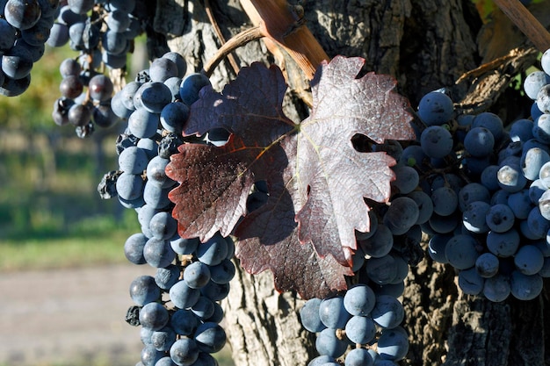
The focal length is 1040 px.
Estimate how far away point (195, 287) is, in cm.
39.9
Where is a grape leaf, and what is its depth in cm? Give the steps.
Pixel: (291, 170)
Edge pixels: (201, 239), (391, 77)
Size in pixels = √((391 − 201)² + (239 − 77)²) = 250 px
Real size ≈ 9.3 cm
Distance = focal length × real size ÷ size in pixels = 1040 × 9.3 ÷ 250 = 38.7 cm
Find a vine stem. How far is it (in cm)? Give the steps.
Pixel: (232, 46)
Edge pixels: (203, 69), (259, 27)
Size in pixels = √((259 − 203)² + (69 − 27)²) = 70 px
Real size ≈ 2.8 cm
Distance = focal length × real size ÷ size in pixels = 1040 × 2.8 ÷ 70 = 41.6 cm
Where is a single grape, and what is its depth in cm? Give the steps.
Pixel: (461, 251)
Edge pixels: (459, 234), (464, 269)
Size in pixels = √((464 − 459)² + (269 − 234)²) = 35 px
Real size ≈ 1.3 cm
Distance = focal length × real size ÷ size in pixels = 1040 × 1.3 ÷ 35 = 38.6 cm
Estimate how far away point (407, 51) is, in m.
0.50
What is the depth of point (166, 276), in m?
0.41
